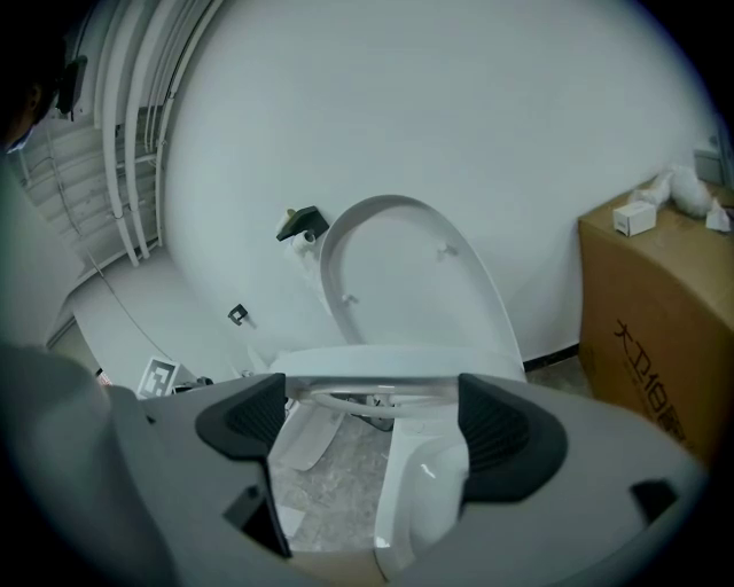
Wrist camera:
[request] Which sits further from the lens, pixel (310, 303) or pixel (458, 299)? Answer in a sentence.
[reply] Comparing how far pixel (458, 299) and pixel (310, 303) are from the camera, the farther is pixel (310, 303).
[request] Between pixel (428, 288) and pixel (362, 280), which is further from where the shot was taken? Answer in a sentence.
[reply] Comparing how far pixel (362, 280) and pixel (428, 288) are from the camera, the farther is pixel (362, 280).
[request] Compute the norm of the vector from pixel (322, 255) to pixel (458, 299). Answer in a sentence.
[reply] The vector from pixel (322, 255) to pixel (458, 299) has a length of 12.5 inches.
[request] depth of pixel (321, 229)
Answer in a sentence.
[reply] The z-distance from the camera to pixel (321, 229) is 23.7 inches.
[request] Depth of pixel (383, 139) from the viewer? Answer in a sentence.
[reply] The distance from the camera to pixel (383, 139) comes out to 15.4 inches.
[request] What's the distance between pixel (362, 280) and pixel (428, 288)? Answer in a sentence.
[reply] A string stretched from pixel (362, 280) to pixel (428, 288) would measure 6.0 inches.
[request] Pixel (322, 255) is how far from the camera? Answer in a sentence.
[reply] From where the picture was taken, pixel (322, 255) is about 15.6 inches away.
